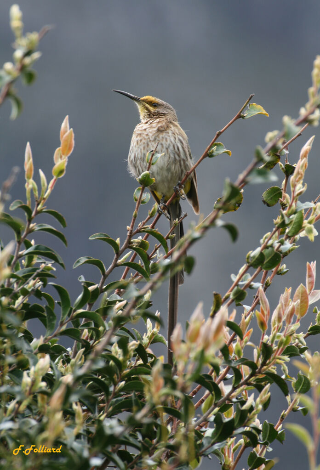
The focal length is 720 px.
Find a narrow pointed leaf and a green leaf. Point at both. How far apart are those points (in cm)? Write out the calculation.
Narrow pointed leaf: at (63, 300), depth ≈ 81.1 cm
Green leaf: at (45, 253), depth ≈ 78.7 cm
Difference in the image plane ≈ 5.5 cm
Depth difference = 81.1 - 78.7 = 2.4 cm
Total distance = sqrt(difference in the image plane^2 + depth difference^2) = sqrt(5.5^2 + 2.4^2) = 6.0 cm
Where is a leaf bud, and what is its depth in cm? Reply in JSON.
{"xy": [28, 162], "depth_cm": 80.0}
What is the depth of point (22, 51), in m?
0.632
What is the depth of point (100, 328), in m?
0.843
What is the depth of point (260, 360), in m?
0.805
